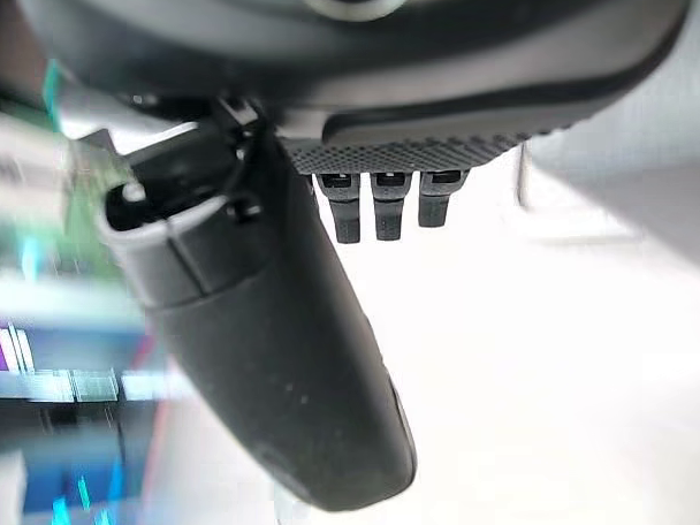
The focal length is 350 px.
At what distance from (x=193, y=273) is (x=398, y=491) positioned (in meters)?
0.09

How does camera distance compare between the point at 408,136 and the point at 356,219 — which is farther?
the point at 356,219

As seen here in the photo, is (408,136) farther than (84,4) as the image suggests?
Yes

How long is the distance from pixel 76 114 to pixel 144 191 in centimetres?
1.3

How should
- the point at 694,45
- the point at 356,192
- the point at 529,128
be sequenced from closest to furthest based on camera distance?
the point at 529,128 → the point at 356,192 → the point at 694,45

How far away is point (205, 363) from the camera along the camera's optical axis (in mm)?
60

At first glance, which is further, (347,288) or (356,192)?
(356,192)

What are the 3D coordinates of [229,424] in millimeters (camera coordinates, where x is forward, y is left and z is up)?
(70, 25, -33)

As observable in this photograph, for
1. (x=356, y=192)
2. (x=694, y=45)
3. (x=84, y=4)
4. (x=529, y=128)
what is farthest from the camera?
(x=694, y=45)

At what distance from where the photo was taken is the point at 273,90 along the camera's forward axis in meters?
0.05

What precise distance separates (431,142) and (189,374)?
0.219 ft

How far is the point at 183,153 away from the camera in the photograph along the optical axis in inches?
2.03

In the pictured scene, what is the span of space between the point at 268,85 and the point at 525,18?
0.03m

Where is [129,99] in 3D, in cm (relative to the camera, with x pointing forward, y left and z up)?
(4.9, 3.1, 2.3)

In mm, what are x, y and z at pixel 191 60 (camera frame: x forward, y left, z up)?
(44, 20, 26)

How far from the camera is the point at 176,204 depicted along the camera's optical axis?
2.14 inches

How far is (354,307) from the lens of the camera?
7.4cm

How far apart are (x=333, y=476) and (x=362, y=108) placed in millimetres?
84

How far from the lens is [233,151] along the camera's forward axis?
0.05 meters

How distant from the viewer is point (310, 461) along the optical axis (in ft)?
0.26

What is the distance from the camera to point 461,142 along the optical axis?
0.07m

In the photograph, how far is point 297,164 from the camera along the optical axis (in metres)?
0.08
